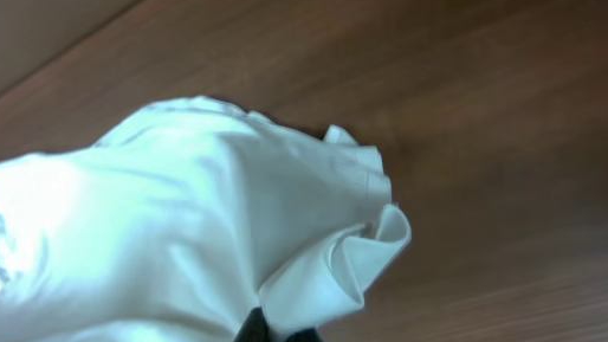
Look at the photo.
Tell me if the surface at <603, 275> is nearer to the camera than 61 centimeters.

Yes

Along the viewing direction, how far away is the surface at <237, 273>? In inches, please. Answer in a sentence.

The estimated depth of the surface at <237, 273> from the camera is 17.1 inches.

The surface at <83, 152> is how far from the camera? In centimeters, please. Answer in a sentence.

The camera sees the surface at <83, 152> at a depth of 54.1 centimeters.

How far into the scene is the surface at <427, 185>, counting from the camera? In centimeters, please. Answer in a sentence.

The surface at <427, 185> lies at roughly 41.8 centimeters from the camera.

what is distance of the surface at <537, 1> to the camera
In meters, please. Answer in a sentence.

In camera coordinates, the surface at <537, 1> has a depth of 0.406 meters.

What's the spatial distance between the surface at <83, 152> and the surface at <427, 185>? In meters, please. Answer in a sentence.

A string stretched from the surface at <83, 152> to the surface at <427, 185> would measure 0.471 meters.

